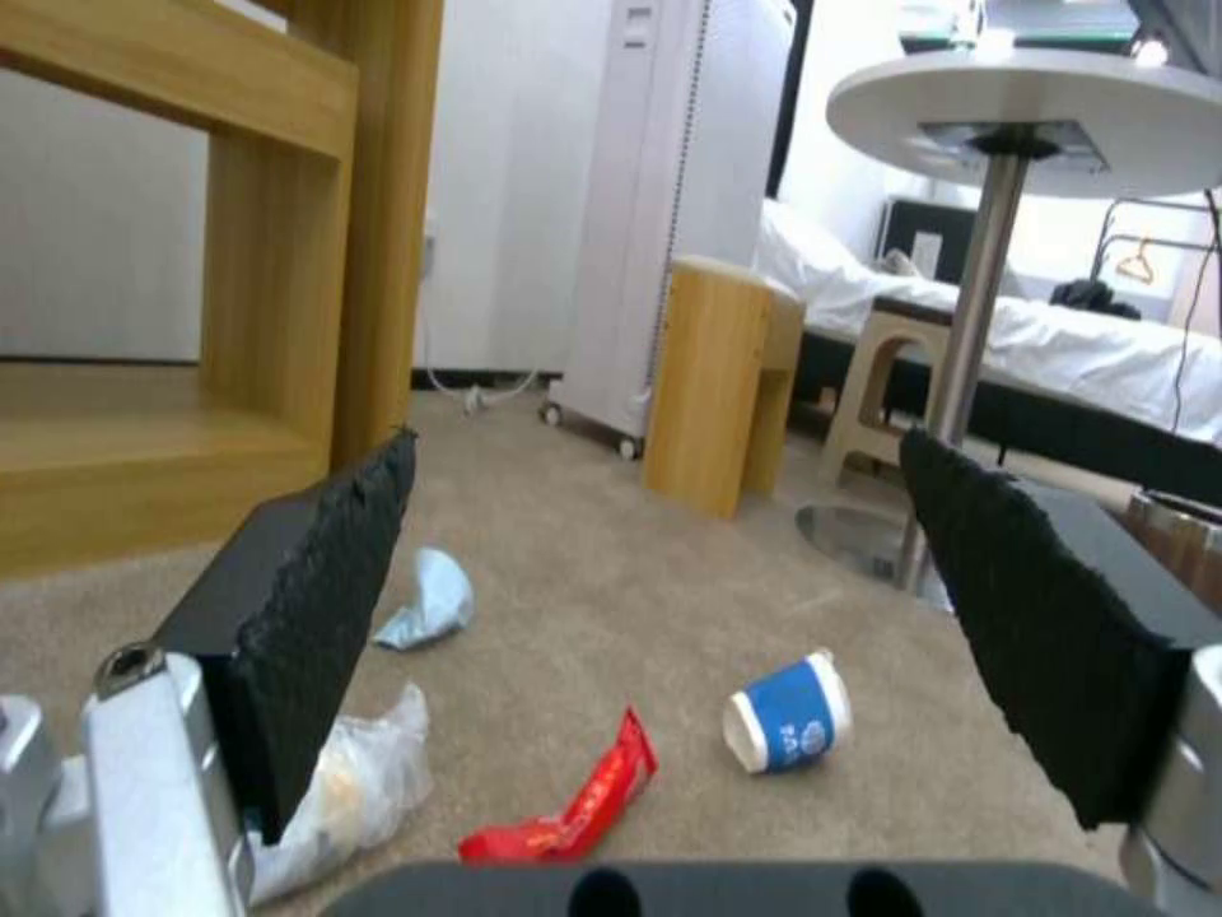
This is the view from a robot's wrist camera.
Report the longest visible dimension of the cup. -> 13.5cm
